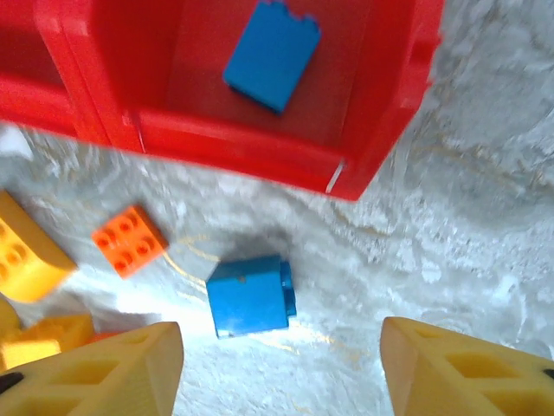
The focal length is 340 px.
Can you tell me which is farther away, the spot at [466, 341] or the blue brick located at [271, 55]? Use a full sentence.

When the spot at [466, 341] and the blue brick located at [271, 55] are compared by camera distance, the farther is the blue brick located at [271, 55].

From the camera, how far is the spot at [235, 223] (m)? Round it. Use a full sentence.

Measured from the camera, the spot at [235, 223] is 0.20 meters away.

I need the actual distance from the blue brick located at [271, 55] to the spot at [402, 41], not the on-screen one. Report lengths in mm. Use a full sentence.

The straight-line distance between the blue brick located at [271, 55] and the spot at [402, 41] is 60 millimeters.

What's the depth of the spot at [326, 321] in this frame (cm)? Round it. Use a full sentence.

The range from the camera to the spot at [326, 321] is 21 centimeters.

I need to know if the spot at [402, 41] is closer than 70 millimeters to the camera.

No

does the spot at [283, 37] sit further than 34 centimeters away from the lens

No

